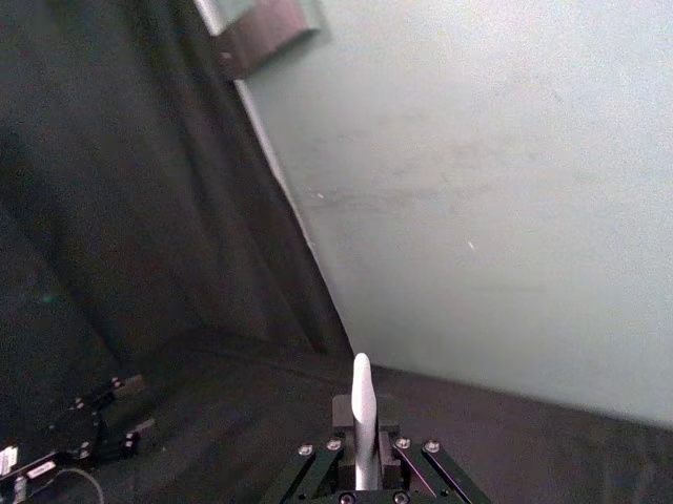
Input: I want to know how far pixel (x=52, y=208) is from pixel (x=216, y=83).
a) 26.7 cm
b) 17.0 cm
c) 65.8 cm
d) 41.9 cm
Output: d
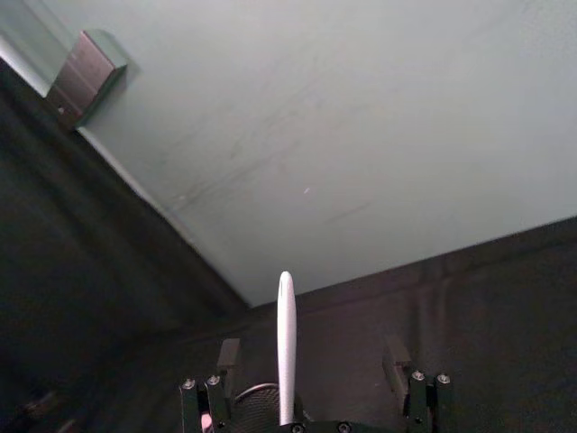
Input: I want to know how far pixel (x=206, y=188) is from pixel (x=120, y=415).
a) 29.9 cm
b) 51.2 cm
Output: b
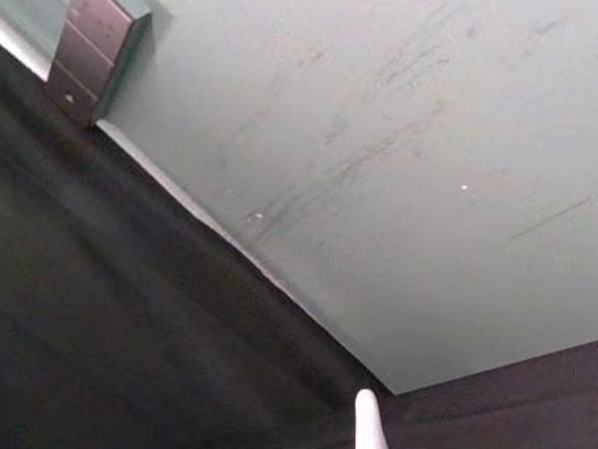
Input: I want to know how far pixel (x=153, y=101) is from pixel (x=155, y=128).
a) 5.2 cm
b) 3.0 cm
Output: a
